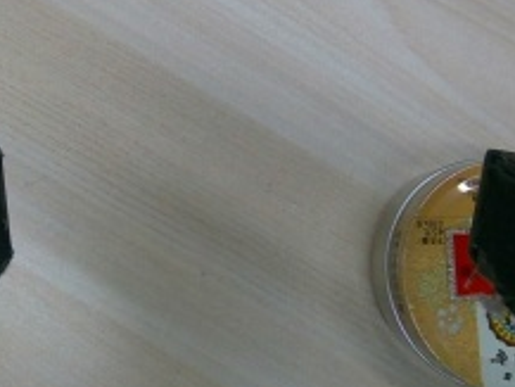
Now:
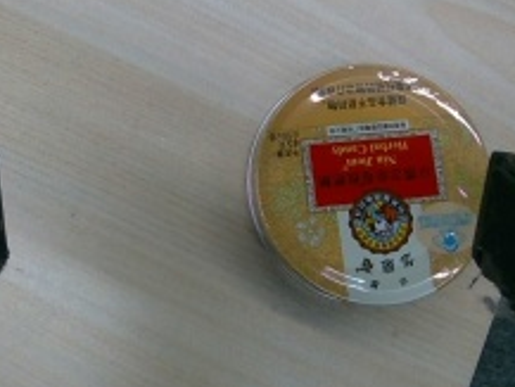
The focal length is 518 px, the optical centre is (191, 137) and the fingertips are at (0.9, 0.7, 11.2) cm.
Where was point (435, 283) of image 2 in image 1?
out of view
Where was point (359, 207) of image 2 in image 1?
[497, 300]
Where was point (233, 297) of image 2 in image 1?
[352, 368]
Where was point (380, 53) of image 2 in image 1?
[504, 140]
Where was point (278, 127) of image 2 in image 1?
[425, 214]
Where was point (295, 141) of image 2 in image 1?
[440, 229]
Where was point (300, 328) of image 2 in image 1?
out of view
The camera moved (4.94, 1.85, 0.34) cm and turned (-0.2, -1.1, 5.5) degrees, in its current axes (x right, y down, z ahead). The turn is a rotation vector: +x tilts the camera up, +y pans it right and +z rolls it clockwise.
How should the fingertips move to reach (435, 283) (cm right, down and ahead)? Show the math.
Same point in image 1: out of view, so can't triangulate
Estimated depth ≈ 14.3 cm
Right of the camera = (x - centre x) * depth / focal length = (435 - 191) * 14.3 / 518 = 6.7 cm
Down from the camera = (y - centre y) * depth / focal length = (283 - 137) * 14.3 / 518 = 4.0 cm
Offset = (right, down, depth) - fingertips = (6.7, 4.0, 14.3) - (0.9, 0.7, 11.2) = (5.8, 3.3, 3.1) cm
Between the fingers? no
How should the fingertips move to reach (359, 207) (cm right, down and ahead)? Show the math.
Same point in image 1: (497, 300)
Lens distortion: small
Without the rotation = (497, 300) rotated by (0.2, 1.1, -5.5) degrees = (525, 269)
Disparity in x = 525 - 359 = 166 px
Pixels from centre = 525 - 191 = 334 px
Depth = (focal length * move right - pixels from centre * move ahead) / disparity = (518 * 4.94 - 334 * 0.34) / 166 = (2558.92 - 113.56) / 166 = 2445.36 / 166 = 14.7 cm
Right of the camera = (x - centre x) * depth / focal length = (359 - 191) * 14.7 / 518 = 4.8 cm
Down from the camera = (y - centre y) * depth / focal length = (207 - 137) * 14.7 / 518 = 2.0 cm
Offset = (right, down, depth) - fingertips = (4.8, 2.0, 14.7) - (0.9, 0.7, 11.2) = (3.9, 1.3, 3.5) cm
Between the fingers? no
